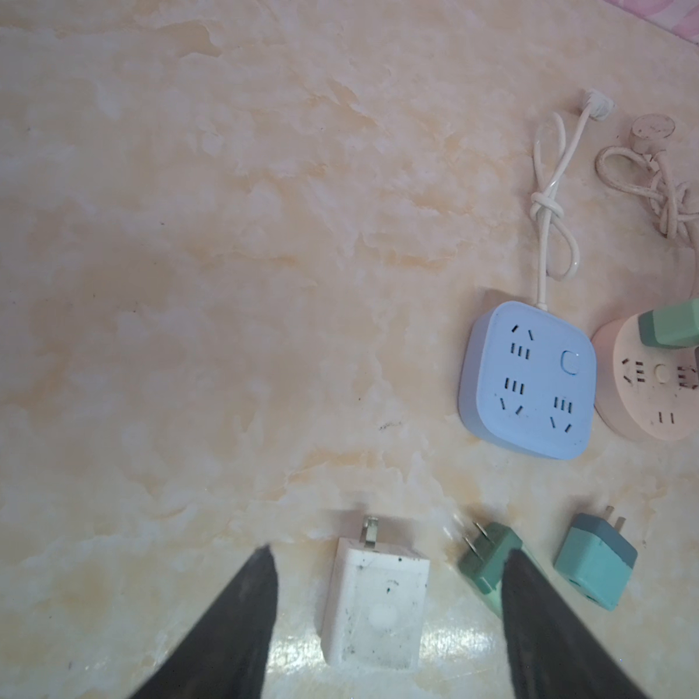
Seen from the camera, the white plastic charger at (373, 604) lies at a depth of 22 cm.
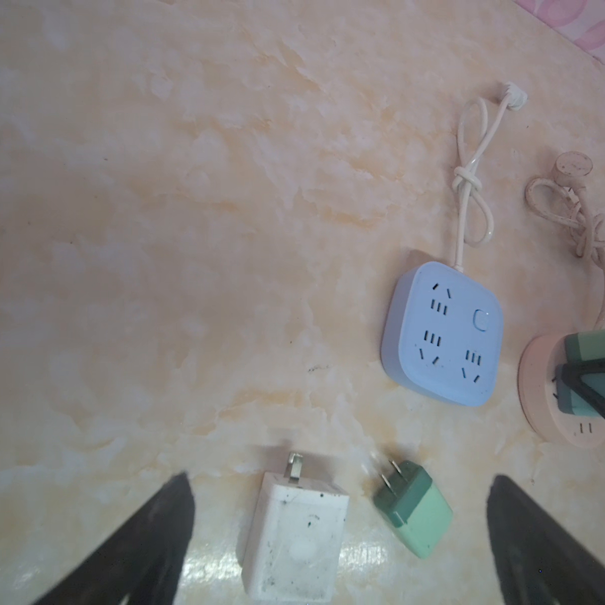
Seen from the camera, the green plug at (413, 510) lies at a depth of 24 cm.
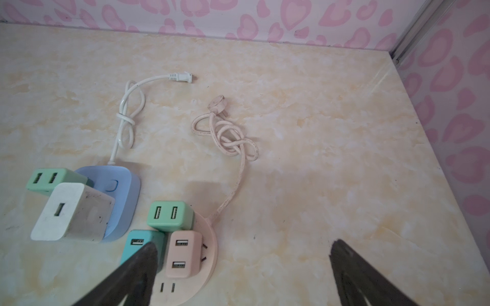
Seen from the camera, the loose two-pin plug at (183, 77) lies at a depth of 36 cm.
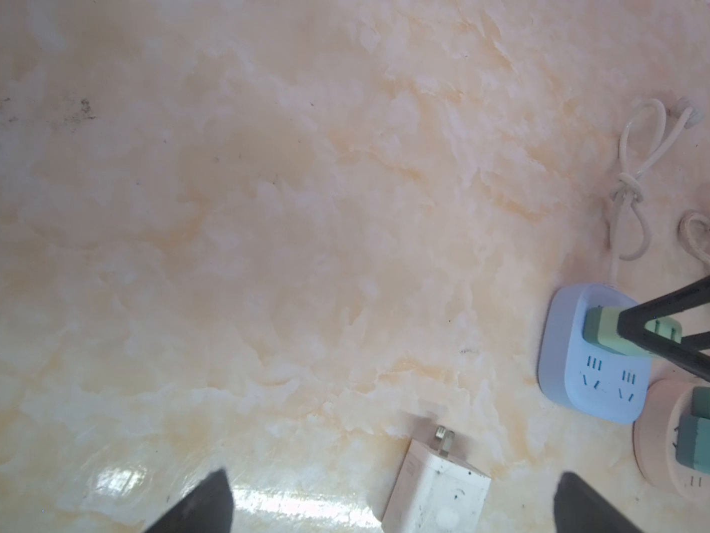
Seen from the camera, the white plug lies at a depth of 21 cm.
